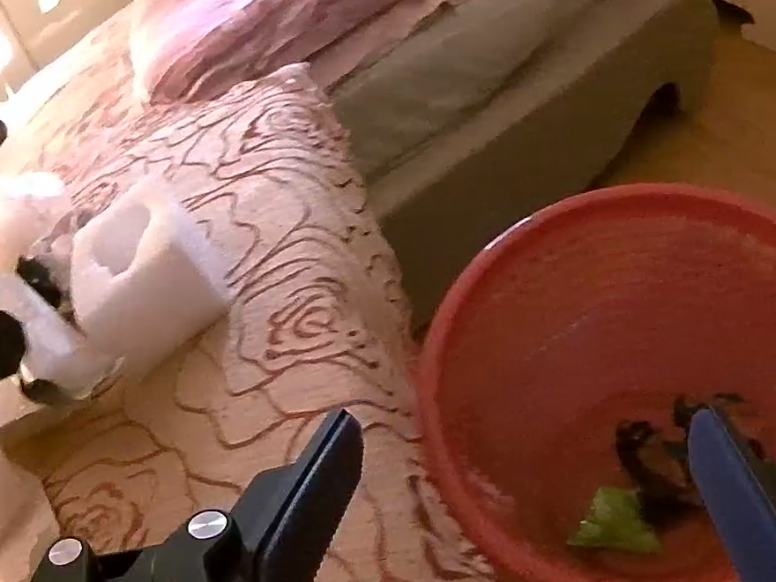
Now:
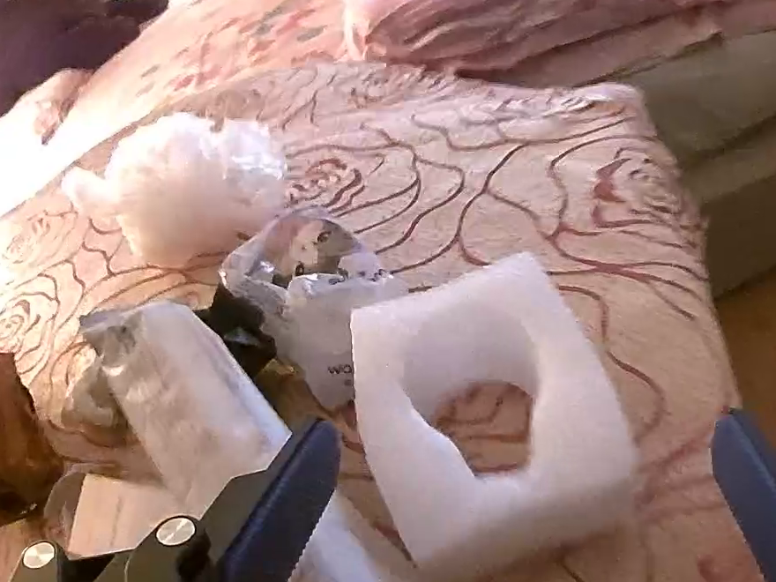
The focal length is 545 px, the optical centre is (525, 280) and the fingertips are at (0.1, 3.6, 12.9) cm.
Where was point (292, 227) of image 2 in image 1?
[65, 222]
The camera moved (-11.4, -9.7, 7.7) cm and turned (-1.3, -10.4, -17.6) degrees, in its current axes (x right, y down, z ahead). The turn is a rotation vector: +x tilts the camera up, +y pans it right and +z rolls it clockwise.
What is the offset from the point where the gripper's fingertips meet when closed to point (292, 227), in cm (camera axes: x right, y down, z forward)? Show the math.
Same point in image 1: (65, 222)
Lens distortion: too large to triangulate
Depth by eye ~ 21.2 cm
Right of the camera ~ -9.7 cm
Down from the camera ~ -2.2 cm
From the fingertips = (right, down, depth) - fingertips = (-9.7, -2.2, 21.2) - (0.1, 3.6, 12.9) = (-9.8, -5.8, 8.3) cm
Between the fingers? no
